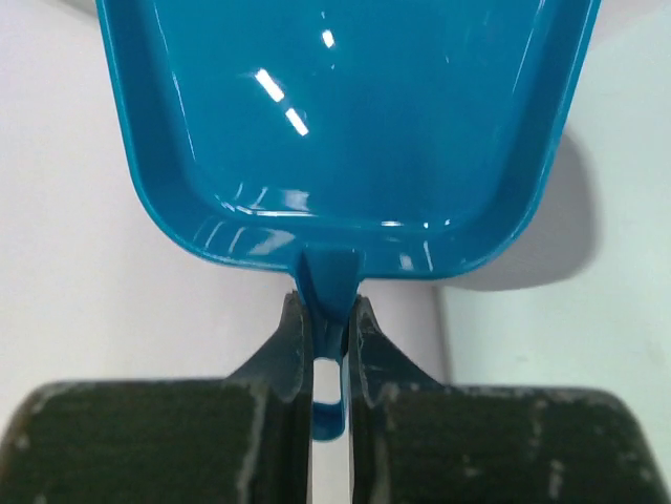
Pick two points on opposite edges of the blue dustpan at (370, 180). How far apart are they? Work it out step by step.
Actual size ≈ 11.3 cm
Opposite edges: (133, 180), (545, 180)
Size in pixels = 545 - 133 = 412 px
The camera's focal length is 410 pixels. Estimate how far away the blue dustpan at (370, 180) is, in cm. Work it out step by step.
Distance from the camera = focal length × actual size / size in pixels = 410 × 11.3 / 412 = 11.2 cm
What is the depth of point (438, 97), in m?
0.12
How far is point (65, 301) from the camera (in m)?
0.34
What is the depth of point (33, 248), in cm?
33.7
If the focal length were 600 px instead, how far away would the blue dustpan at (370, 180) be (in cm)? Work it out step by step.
Distance from the camera = focal length × actual size / size in pixels = 600 × 11.3 / 412 = 16.5 cm
